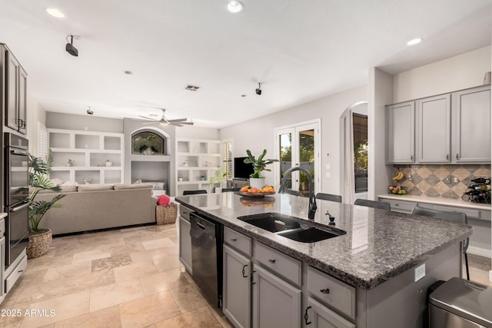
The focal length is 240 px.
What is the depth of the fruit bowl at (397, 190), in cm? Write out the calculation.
Opposite edges: (388, 188), (406, 191)
Actual size ≈ 30.0 cm
Apparent size = √((406 − 388)² + (191 − 188)²) = 18 px
Depth = focal length × actual size / apparent size = 240 × 30.0 / 18 = 400.0 cm
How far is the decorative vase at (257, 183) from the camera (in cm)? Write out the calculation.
Opposite edges: (249, 183), (265, 183)
Actual size ≈ 31.4 cm
Apparent size = 265 − 249 = 16 px
Depth = focal length × actual size / apparent size = 240 × 31.4 / 16 = 471.0 cm
